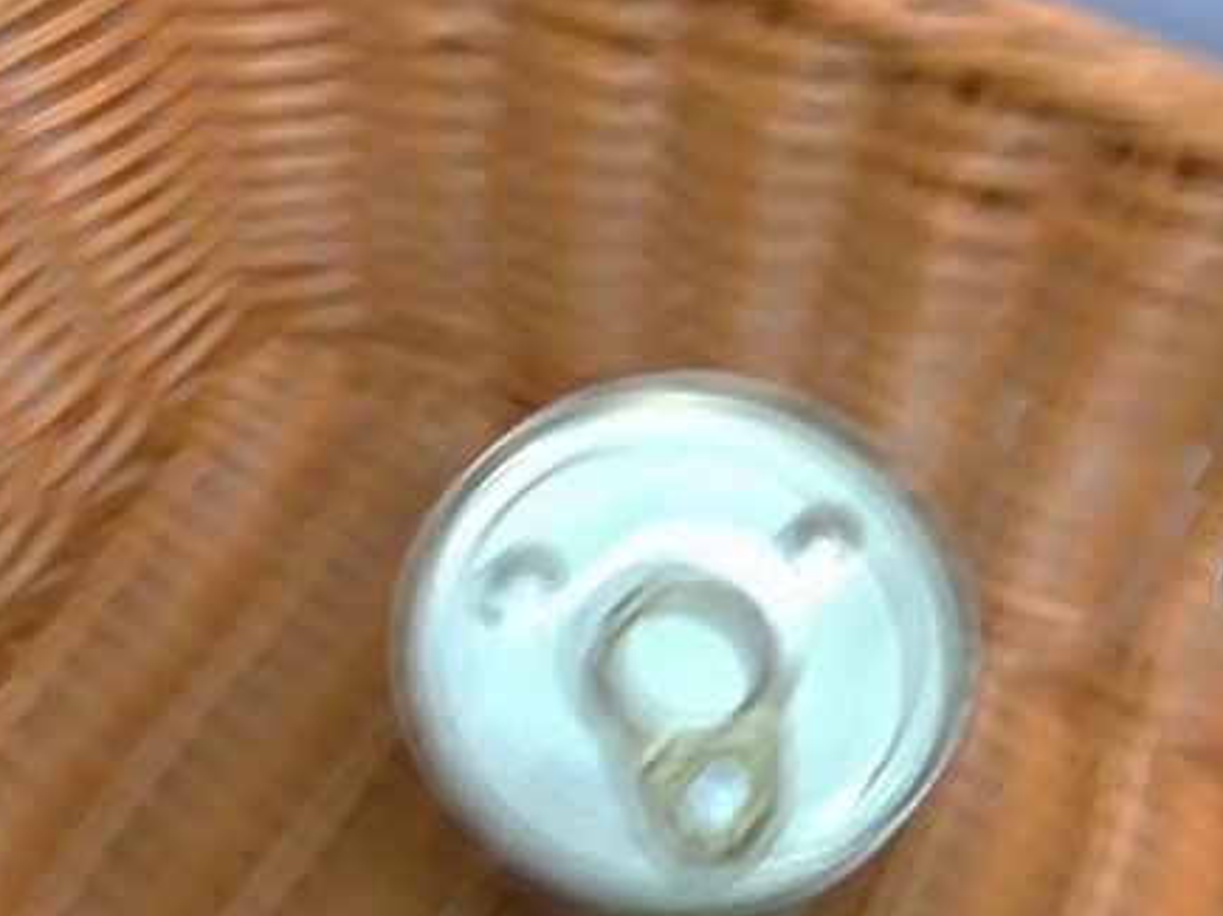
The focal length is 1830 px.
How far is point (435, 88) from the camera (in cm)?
25.0
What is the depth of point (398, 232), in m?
0.27
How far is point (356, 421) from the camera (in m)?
0.28
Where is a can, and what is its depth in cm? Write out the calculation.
Location: (691, 641)
Opposite edges: (484, 453), (877, 846)
Size in the image = √((877 - 484)² + (846 - 453)²) = 556 px
Physical size ≈ 6.9 cm
Depth = focal length · physical size / size in the image = 1830 · 6.9 / 556 = 22.7 cm
